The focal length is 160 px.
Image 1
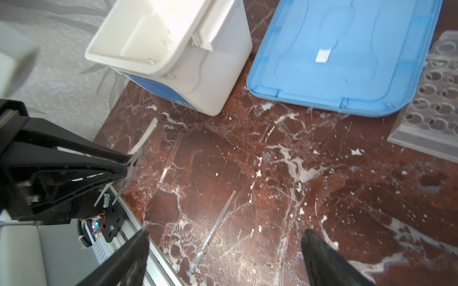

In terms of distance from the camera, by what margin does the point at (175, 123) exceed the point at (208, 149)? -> approx. 7.3 cm
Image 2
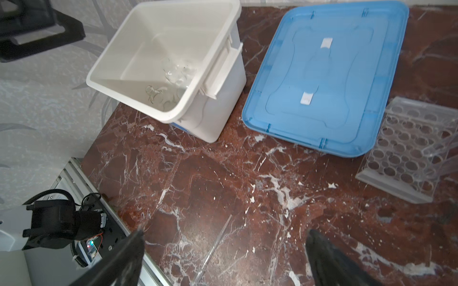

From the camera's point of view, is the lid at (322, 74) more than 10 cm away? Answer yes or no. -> yes
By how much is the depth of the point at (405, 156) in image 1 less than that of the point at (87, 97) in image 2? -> 37.6 cm
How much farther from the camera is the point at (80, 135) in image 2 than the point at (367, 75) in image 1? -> 35.9 cm
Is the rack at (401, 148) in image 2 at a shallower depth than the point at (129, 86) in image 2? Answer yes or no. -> yes
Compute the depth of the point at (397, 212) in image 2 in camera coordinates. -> approx. 24.2 cm
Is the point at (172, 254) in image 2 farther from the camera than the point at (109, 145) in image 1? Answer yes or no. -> no
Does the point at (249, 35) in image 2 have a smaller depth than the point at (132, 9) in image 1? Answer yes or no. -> no
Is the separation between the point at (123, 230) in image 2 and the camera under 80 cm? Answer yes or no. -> yes
